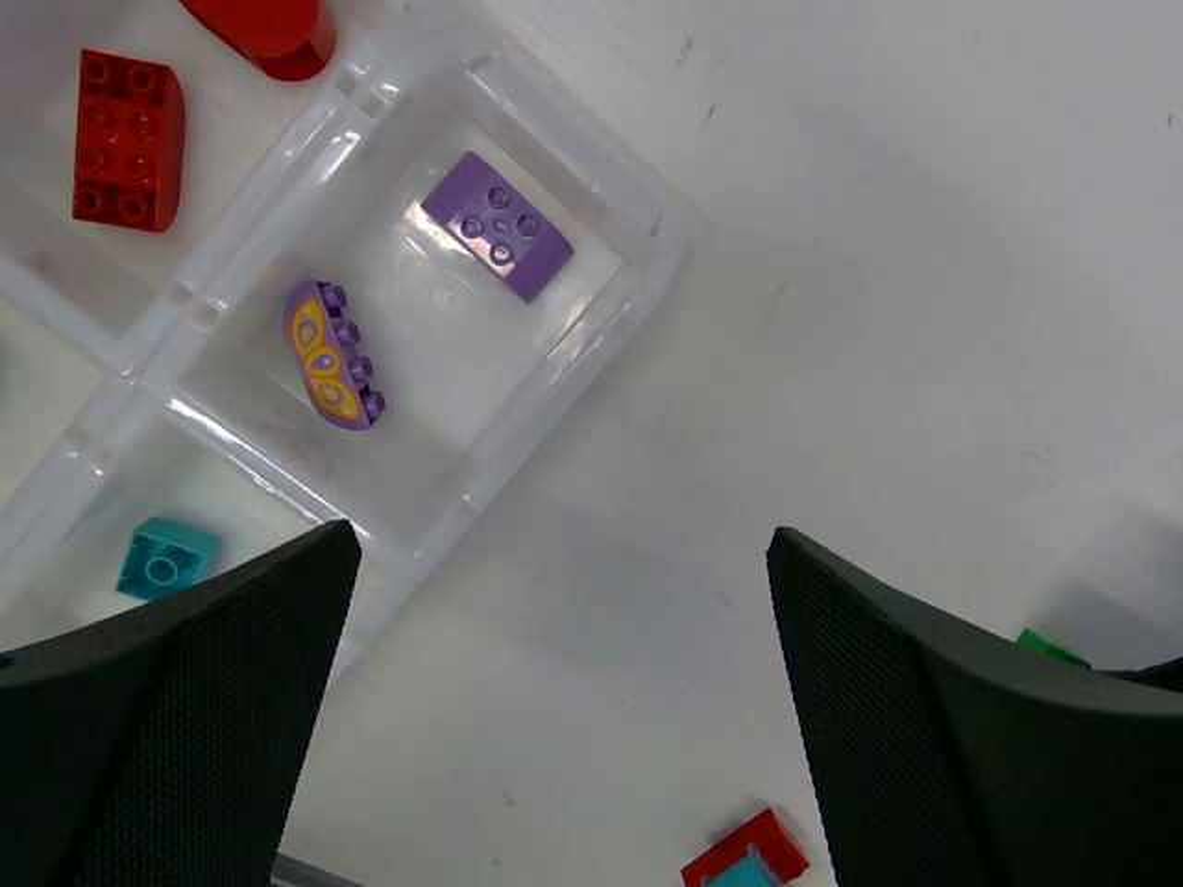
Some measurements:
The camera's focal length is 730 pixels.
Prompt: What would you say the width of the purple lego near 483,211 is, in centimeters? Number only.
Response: 3.0

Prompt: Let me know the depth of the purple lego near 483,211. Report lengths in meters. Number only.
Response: 0.300

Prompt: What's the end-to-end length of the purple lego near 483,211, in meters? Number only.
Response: 0.061

